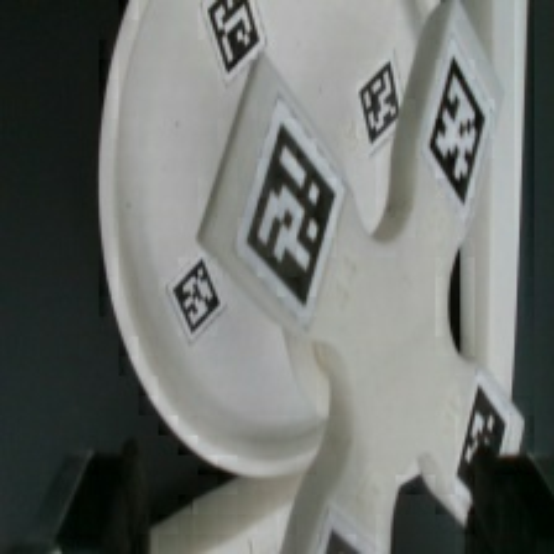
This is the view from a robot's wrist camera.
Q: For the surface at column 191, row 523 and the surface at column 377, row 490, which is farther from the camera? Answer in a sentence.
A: Between the surface at column 191, row 523 and the surface at column 377, row 490, the one lying at greater depth is the surface at column 191, row 523.
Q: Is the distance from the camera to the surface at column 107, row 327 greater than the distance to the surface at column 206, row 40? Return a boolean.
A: true
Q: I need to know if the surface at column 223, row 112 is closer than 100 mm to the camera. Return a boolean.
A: false
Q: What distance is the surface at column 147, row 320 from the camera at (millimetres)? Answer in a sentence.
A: The distance from the camera to the surface at column 147, row 320 comes out to 206 mm.
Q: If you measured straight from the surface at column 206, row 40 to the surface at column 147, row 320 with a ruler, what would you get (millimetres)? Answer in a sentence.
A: Measured in 3D, the distance from the surface at column 206, row 40 to the surface at column 147, row 320 is 86 mm.
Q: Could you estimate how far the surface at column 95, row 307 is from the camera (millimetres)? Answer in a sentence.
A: The distance between the lens and the surface at column 95, row 307 is 216 mm.
